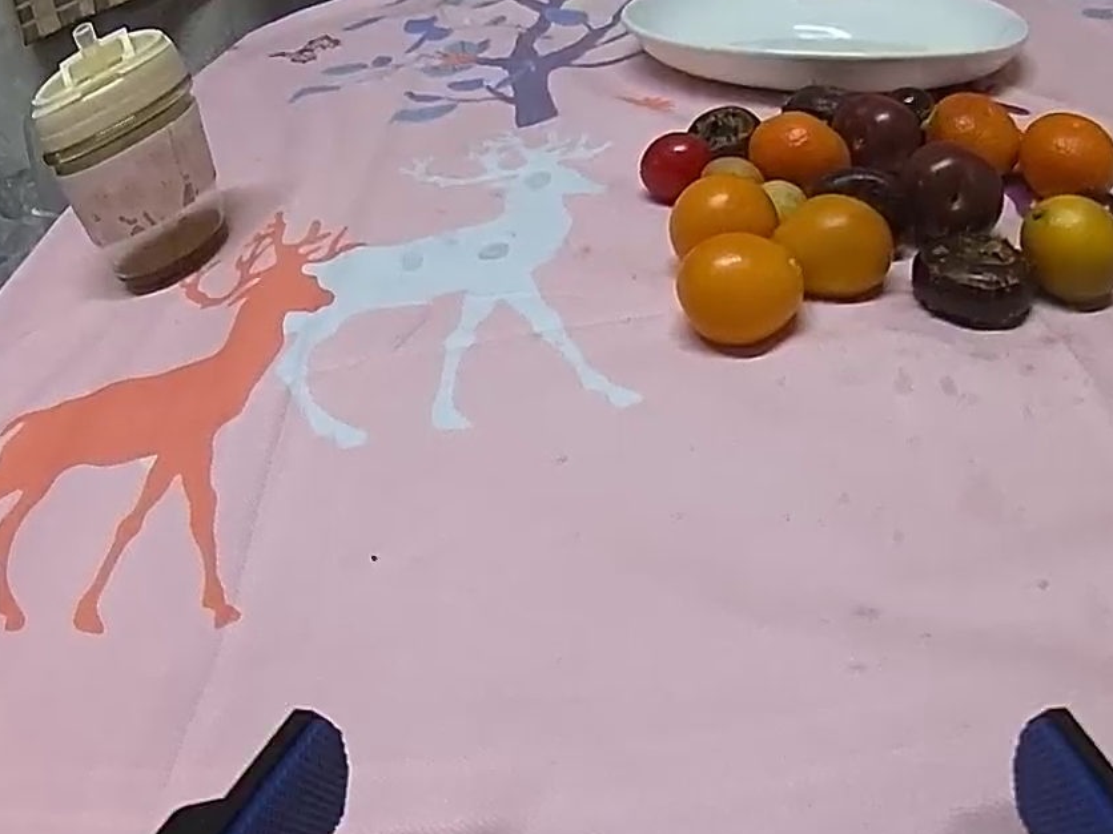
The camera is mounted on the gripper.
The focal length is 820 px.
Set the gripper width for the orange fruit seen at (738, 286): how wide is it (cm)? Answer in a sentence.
The real width of the orange fruit seen at (738, 286) is roughly 3.9cm.

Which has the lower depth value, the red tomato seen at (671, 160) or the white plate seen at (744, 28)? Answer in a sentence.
Between the white plate seen at (744, 28) and the red tomato seen at (671, 160), the nearer to the camera turns out to be the red tomato.

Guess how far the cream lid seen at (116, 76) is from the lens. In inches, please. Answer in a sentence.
In camera coordinates, the cream lid seen at (116, 76) has a depth of 10.5in.

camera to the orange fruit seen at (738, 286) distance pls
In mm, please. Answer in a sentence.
The estimated depth of the orange fruit seen at (738, 286) from the camera is 241mm.

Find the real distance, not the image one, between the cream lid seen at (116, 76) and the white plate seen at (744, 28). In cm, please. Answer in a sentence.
The segment joining the cream lid seen at (116, 76) and the white plate seen at (744, 28) has a length of 40.1cm.

